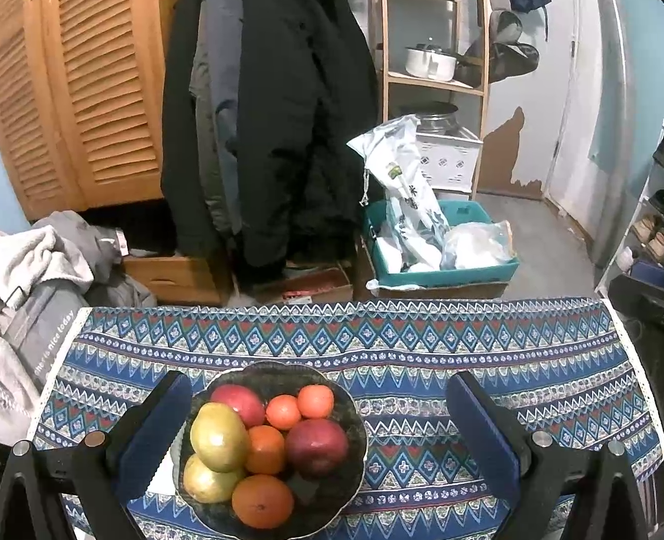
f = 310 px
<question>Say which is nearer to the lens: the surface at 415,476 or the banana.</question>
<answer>I don't see any banana in this image.</answer>
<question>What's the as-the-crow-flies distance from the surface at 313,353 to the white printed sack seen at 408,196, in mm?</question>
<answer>Taking depth into account, the surface at 313,353 and the white printed sack seen at 408,196 are 377 millimetres apart.</answer>
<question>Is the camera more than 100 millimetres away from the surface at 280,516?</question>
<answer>Yes.</answer>
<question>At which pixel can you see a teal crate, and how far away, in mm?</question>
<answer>445,275, 627 millimetres</answer>
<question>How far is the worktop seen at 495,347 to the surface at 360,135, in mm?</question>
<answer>The straight-line distance between the worktop seen at 495,347 and the surface at 360,135 is 504 millimetres.</answer>
